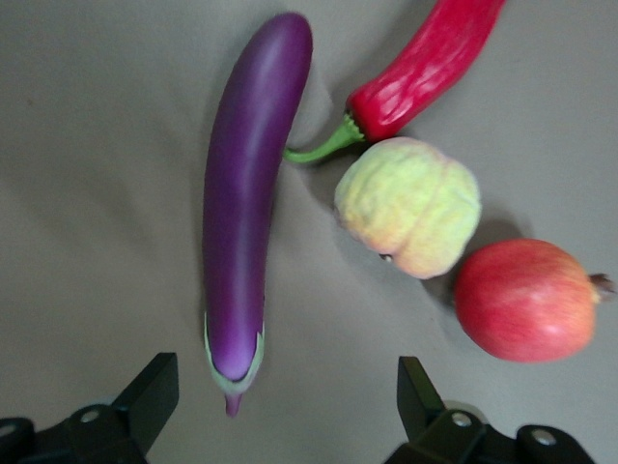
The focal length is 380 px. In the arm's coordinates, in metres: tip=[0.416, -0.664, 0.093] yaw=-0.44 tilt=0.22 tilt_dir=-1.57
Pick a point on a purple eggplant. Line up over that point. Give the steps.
Purple eggplant: pixel (261, 101)
Going straight down, the gripper lands at: (282, 288)
Error right in the image ≈ -0.006 m
Error up in the image ≈ 0.119 m
Image right, in the arm's axes = (cos(yaw), sin(yaw)) = (cos(-0.44), sin(-0.44)) = (0.905, -0.426)
Image up, in the arm's axes = (-sin(yaw), cos(yaw)) = (0.426, 0.905)
Move = error right · image right + error up · image up = -0.006 · (0.905, -0.426) + 0.119 · (0.426, 0.905) = (0.045, 0.110) m
New position = tip + move = (0.416, -0.664) + (0.045, 0.110) = (0.461, -0.554) m
Length of the move = √(0.045² + 0.110²) = 0.119 m
Lined up before the move (within 0.02 m)? 0.119 ≥ 0.02, so no
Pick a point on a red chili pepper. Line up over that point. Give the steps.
Red chili pepper: pixel (449, 41)
Going straight down, the gripper lands at: (282, 288)
Error right in the image ≈ 0.089 m
Error up in the image ≈ 0.146 m
Image right, in the arm's axes = (cos(yaw), sin(yaw)) = (cos(-0.44), sin(-0.44)) = (0.905, -0.426)
Image up, in the arm's axes = (-sin(yaw), cos(yaw)) = (0.426, 0.905)
Move = error right · image right + error up · image up = 0.089 · (0.905, -0.426) + 0.146 · (0.426, 0.905) = (0.143, 0.094) m
New position = tip + move = (0.416, -0.664) + (0.143, 0.094) = (0.559, -0.570) m
Length of the move = √(0.143² + 0.094²) = 0.171 m
Lined up before the move (within 0.02 m)? 0.171 ≥ 0.02, so no
